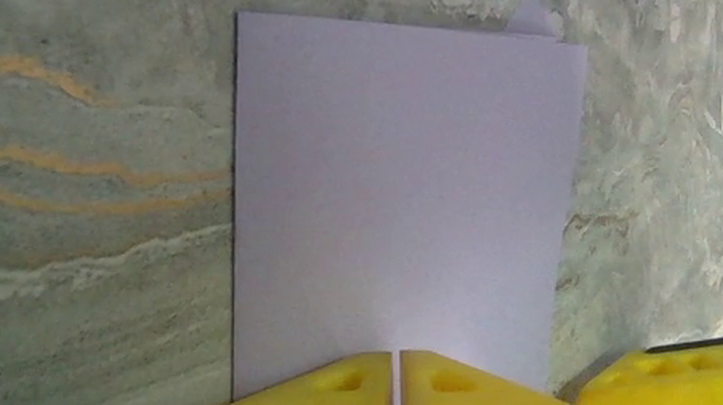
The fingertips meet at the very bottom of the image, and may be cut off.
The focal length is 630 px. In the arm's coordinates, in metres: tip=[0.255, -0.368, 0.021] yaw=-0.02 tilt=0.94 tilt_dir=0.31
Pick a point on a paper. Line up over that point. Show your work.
Paper: pixel (409, 152)
Where the gripper would land: (354, 370)
Error right in the picture ≈ 0.012 m
Error up in the picture ≈ 0.033 m
Picture right, in the arm's axes = (cos(yaw), sin(yaw)) = (cos(-0.02), sin(-0.02)) = (1.000, -0.020)
Picture up, in the arm's axes = (-sin(yaw), cos(yaw)) = (0.020, 1.000)
Move = error right × picture right + error up × picture up = 0.012 × (1.000, -0.020) + 0.033 × (0.020, 1.000) = (0.013, 0.033) m
New position = tip + move = (0.255, -0.368) + (0.013, 0.033) = (0.268, -0.335) m
Length of the move = √(0.013² + 0.033²) = 0.035 m
Lined up before moving (within 0.02 m)? 0.035 ≥ 0.02, so no
